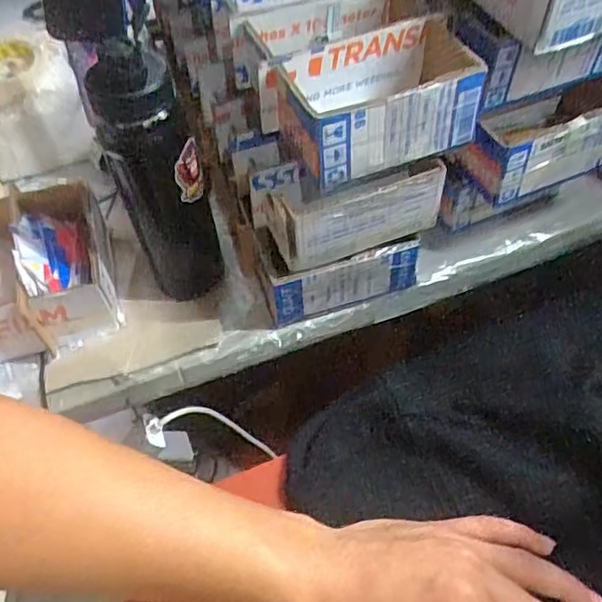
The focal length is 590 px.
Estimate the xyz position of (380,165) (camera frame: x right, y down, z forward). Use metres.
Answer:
(0.067, -0.114, 0.499)

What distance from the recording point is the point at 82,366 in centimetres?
59.8

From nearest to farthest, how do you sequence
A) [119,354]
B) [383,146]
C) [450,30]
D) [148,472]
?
[148,472], [383,146], [450,30], [119,354]

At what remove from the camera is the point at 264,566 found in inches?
11.56

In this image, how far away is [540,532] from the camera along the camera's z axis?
35.1 centimetres

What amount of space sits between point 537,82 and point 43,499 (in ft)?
1.710

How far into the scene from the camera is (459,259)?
0.658m

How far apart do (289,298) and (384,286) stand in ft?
0.336

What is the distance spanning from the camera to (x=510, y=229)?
0.677 m

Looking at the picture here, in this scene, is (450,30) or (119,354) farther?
(119,354)

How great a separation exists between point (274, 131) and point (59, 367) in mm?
320

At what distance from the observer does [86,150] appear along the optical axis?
29.88 inches

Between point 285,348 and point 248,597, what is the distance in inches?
13.70

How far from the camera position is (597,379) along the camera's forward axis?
37.2 cm

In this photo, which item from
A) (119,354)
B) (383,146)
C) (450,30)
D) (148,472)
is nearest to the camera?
(148,472)

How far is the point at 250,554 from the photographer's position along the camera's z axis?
0.294m

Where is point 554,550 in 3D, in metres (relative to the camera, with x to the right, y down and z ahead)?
(0.148, 0.146, 0.346)

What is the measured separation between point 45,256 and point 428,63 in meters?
0.426

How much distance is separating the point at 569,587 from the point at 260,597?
6.83 inches

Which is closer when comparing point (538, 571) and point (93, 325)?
point (538, 571)

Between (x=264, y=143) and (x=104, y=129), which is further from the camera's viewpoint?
(x=264, y=143)

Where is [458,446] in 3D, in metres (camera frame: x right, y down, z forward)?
(0.098, 0.091, 0.368)

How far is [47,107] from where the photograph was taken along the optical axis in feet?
2.352
